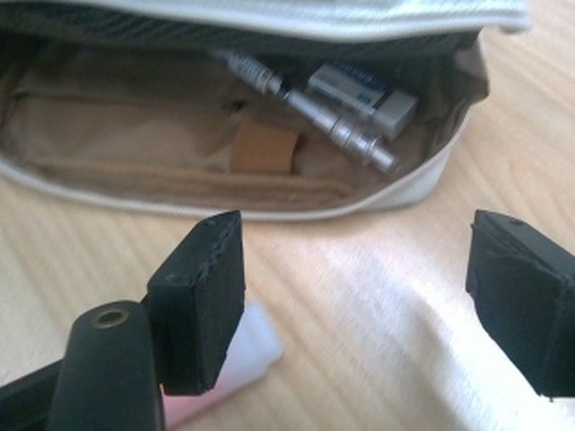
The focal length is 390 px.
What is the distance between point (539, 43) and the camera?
179 millimetres

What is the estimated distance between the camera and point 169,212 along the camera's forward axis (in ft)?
0.532

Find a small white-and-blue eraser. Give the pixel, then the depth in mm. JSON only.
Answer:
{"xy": [365, 96], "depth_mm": 151}

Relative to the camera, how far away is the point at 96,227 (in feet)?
0.548

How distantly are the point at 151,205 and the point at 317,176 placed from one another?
0.221ft

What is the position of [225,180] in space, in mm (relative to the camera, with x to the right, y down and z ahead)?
(-24, -14, 155)

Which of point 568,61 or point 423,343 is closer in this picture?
point 423,343

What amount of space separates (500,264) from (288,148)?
9.2 centimetres

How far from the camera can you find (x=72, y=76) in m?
0.193

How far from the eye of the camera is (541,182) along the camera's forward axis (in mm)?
148

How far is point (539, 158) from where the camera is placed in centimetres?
15.2

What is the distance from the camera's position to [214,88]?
0.178 m

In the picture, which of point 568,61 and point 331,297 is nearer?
point 331,297

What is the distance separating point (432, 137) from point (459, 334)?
7.5 centimetres

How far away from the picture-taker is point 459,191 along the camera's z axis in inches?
5.96

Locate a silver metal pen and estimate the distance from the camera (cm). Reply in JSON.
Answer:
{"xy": [320, 112], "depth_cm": 15.3}

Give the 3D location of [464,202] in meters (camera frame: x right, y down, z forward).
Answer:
(0.070, -0.005, 0.149)

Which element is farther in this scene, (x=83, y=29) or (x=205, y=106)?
(x=205, y=106)

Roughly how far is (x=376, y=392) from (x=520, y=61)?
6.40 inches
